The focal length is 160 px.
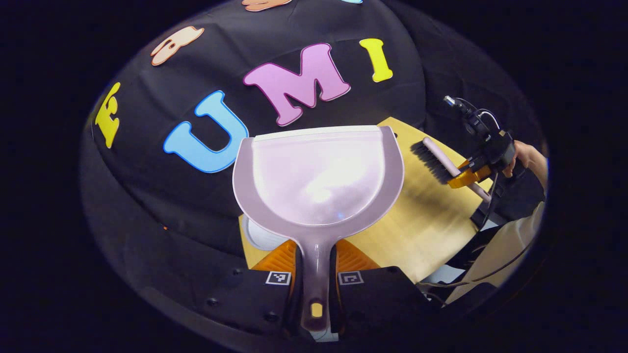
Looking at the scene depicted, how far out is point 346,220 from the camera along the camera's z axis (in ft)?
0.491

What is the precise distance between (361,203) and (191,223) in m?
0.752

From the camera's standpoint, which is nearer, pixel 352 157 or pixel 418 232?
pixel 352 157

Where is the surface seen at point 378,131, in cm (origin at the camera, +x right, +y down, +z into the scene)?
(7.1, -6.0, 15.6)

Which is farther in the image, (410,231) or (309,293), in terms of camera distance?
(410,231)

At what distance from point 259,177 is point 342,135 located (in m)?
0.103

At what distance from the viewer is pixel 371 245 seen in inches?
16.18

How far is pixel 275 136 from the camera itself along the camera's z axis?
0.530 feet

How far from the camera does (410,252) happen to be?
342 millimetres

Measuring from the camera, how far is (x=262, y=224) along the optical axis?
0.132 meters

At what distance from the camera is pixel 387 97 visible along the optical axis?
55.4cm

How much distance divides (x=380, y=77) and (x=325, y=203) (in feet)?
2.127

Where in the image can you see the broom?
(434, 159)

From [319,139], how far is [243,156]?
84mm

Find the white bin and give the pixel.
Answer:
(257, 235)

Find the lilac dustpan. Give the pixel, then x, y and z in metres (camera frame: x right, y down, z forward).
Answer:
(319, 176), at (0.006, -0.003, 0.163)

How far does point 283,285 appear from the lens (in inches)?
2.41

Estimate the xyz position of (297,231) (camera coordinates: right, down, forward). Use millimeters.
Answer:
(-15, 55, 138)

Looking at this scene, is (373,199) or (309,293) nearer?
(309,293)

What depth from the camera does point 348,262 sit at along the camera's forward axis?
0.091 metres
